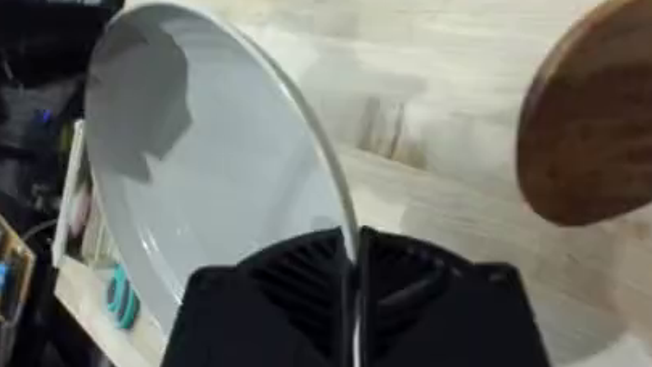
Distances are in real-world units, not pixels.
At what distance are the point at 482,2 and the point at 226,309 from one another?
36.3cm

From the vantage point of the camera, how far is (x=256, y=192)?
0.729 feet

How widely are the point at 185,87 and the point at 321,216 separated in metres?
0.073

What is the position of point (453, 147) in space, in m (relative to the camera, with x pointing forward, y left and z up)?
(0.435, -0.095, 0.027)

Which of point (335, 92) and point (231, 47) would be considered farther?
point (335, 92)

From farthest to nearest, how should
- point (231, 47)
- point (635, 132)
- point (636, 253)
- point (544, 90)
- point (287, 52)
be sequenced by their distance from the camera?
point (287, 52) → point (636, 253) → point (231, 47) → point (635, 132) → point (544, 90)

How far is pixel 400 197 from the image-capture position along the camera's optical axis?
0.466 meters

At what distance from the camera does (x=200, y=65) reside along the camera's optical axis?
0.219 metres

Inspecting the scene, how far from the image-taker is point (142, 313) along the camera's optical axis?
2.391 feet

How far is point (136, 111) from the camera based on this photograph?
238 mm

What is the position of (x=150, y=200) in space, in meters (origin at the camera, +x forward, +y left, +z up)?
(0.249, 0.073, -0.007)

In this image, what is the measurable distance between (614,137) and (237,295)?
11.5 cm

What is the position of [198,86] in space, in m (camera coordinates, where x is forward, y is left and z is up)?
(0.223, 0.048, 0.037)

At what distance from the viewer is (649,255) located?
330 millimetres

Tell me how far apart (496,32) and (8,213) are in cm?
145.0

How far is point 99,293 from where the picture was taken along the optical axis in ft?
2.680

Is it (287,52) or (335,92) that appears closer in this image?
(335,92)

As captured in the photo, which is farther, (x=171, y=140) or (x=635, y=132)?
(x=171, y=140)

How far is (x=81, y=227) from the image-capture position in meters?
0.800

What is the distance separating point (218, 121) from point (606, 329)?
10.29 inches

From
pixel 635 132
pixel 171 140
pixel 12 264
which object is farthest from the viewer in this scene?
pixel 12 264

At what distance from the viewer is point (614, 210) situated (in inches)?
6.93

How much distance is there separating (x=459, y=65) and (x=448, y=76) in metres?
0.012
